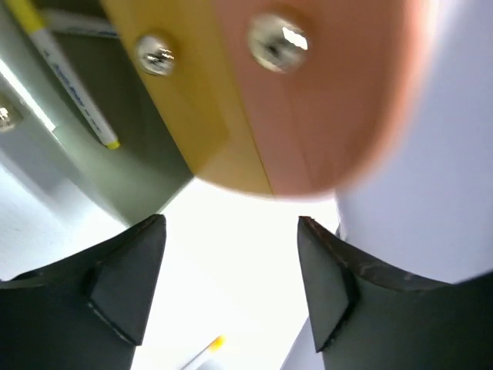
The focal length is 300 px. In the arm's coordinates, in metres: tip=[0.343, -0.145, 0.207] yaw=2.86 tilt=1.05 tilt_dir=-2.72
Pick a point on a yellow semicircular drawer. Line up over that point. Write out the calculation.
Yellow semicircular drawer: at (197, 100)
Where the gripper would land: (60, 169)
Error right in the picture: about 0.026 m
Error up in the picture: about 0.058 m
Picture right, in the arm's axes = (cos(yaw), sin(yaw)) = (cos(2.86), sin(2.86)) = (-0.961, 0.278)
Picture up, in the arm's axes = (-sin(yaw), cos(yaw)) = (-0.278, -0.961)
Move = error right * picture right + error up * picture up = 0.026 * (-0.961, 0.278) + 0.058 * (-0.278, -0.961) = (-0.041, -0.049) m
Target = tip + move = (0.343, -0.145) + (-0.041, -0.049) = (0.302, -0.194) m
Distance to move = sqrt((-0.041)^2 + (-0.049)^2) = 0.064 m
Lined up before the move (within 0.02 m)? 0.064 >= 0.02, so no
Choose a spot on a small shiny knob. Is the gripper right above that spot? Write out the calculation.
Small shiny knob: at (278, 42)
Where the gripper would land: (60, 169)
Error right in the picture: about 0.001 m
Error up in the picture: about 0.079 m
Picture right, in the arm's axes = (cos(yaw), sin(yaw)) = (cos(2.86), sin(2.86)) = (-0.961, 0.278)
Picture up, in the arm's axes = (-sin(yaw), cos(yaw)) = (-0.278, -0.961)
Move = error right * picture right + error up * picture up = 0.001 * (-0.961, 0.278) + 0.079 * (-0.278, -0.961) = (-0.023, -0.076) m
Target = tip + move = (0.343, -0.145) + (-0.023, -0.076) = (0.320, -0.221) m
Distance to move = sqrt((-0.023)^2 + (-0.076)^2) = 0.079 m
Lined up (within 0.02 m)? 0.079 >= 0.02, so no
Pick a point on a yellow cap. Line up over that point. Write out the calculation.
Yellow cap: at (216, 344)
Where the gripper would land: (60, 169)
Error right in the picture: about 0.181 m
Error up in the picture: about -0.323 m
Picture right, in the arm's axes = (cos(yaw), sin(yaw)) = (cos(2.86), sin(2.86)) = (-0.961, 0.278)
Picture up, in the arm's axes = (-sin(yaw), cos(yaw)) = (-0.278, -0.961)
Move = error right * picture right + error up * picture up = 0.181 * (-0.961, 0.278) + (-0.323) * (-0.278, -0.961) = (-0.084, 0.361) m
Target = tip + move = (0.343, -0.145) + (-0.084, 0.361) = (0.259, 0.216) m
Distance to move = sqrt((-0.084)^2 + 0.361^2) = 0.371 m
Lined up before the move (within 0.02 m)? 0.371 >= 0.02, so no
